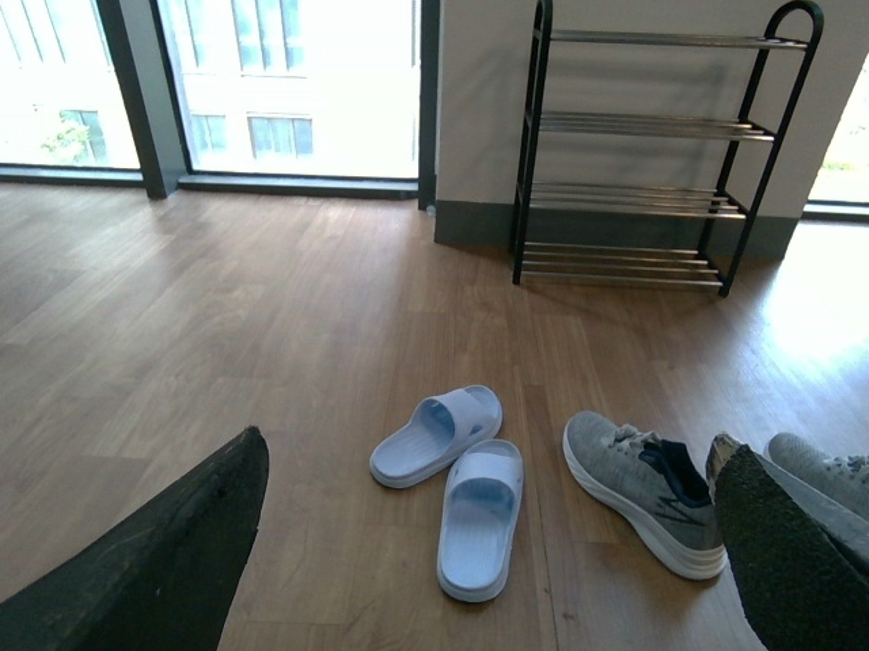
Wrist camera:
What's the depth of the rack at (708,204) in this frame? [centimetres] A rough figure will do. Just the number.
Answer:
132
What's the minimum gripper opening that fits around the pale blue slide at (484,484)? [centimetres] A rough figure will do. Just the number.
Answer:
9
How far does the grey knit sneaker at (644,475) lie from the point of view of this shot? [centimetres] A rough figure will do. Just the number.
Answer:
67
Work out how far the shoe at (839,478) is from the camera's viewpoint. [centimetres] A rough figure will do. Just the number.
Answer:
67
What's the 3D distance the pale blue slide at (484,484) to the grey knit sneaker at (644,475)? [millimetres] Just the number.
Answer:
201
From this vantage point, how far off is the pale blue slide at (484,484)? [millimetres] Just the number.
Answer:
697
